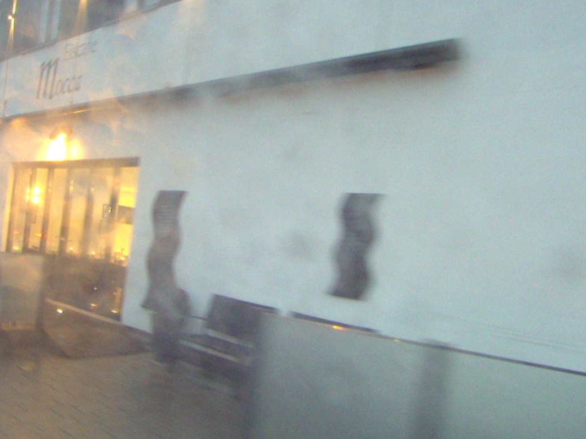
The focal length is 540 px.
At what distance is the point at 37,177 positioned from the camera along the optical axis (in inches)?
397

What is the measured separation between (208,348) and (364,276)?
208 centimetres

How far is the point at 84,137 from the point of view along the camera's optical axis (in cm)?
881

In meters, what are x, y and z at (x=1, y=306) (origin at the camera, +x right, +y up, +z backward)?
(-3.43, -0.98, -6.08)

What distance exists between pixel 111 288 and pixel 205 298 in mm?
1740

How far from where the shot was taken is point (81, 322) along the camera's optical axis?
24.1ft

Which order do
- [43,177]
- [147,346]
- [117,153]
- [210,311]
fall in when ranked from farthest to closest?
[43,177], [117,153], [147,346], [210,311]

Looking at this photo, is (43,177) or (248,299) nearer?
(248,299)

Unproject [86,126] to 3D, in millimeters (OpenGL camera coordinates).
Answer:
(-3364, 1452, -8742)

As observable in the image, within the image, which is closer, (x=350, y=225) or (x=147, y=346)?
(x=350, y=225)

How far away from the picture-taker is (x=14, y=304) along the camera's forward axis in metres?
6.26

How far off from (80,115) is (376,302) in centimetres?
615

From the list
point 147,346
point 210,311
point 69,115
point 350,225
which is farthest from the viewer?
point 69,115

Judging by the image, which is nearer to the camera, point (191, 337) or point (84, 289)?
point (191, 337)

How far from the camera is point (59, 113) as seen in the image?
30.2 ft

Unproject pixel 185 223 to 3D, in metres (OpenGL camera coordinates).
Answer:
(-1.39, -0.06, -7.01)

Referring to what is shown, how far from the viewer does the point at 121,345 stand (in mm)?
7216

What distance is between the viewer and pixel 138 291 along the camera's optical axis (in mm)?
7493

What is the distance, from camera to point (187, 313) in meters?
6.49

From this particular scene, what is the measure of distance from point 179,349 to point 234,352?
0.90 meters

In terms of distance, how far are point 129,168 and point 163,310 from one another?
2.46 meters

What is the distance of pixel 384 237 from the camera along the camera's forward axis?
5293mm

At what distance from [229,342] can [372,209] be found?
7.54ft
